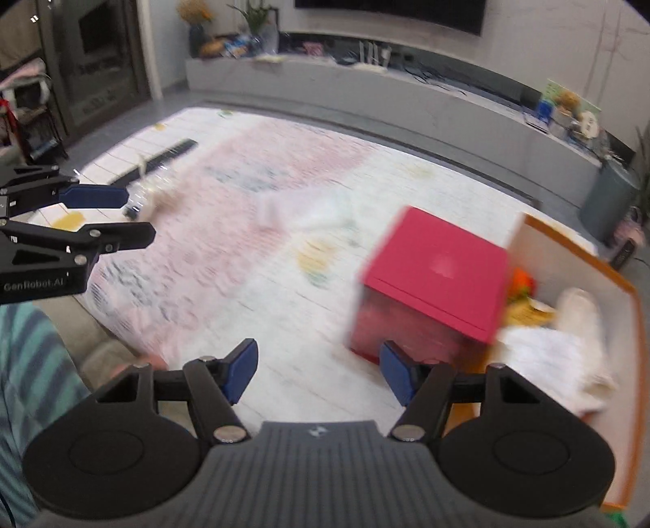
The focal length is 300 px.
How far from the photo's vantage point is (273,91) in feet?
5.99

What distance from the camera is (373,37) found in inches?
56.44

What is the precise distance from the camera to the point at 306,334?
1.069 ft

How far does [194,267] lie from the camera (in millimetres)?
379

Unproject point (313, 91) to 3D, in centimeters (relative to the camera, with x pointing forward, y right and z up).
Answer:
(169.0, -5.4, 116.5)

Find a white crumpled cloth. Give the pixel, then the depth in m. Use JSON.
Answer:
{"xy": [557, 366], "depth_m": 0.189}

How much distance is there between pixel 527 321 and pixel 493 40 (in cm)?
170.0

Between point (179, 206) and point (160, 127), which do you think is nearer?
point (179, 206)

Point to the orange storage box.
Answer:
[634, 309]

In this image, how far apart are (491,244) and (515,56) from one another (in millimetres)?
1676

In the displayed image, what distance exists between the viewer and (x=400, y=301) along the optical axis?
0.22 meters

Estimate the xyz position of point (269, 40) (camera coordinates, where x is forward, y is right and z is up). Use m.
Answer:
(1.702, -0.376, 1.696)

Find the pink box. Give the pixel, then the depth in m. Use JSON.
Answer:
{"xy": [437, 276], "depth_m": 0.235}

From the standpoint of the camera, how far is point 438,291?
8.89 inches

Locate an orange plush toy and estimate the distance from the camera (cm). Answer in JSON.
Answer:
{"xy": [522, 280], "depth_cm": 33.4}

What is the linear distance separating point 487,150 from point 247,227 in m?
1.53

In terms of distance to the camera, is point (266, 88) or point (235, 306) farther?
point (266, 88)

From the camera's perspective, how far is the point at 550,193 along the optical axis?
130.6 cm

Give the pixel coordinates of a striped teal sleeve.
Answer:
(29,366)

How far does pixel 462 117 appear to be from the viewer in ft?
4.42

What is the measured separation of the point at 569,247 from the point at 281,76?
2.00 m

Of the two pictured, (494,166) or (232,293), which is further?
(494,166)
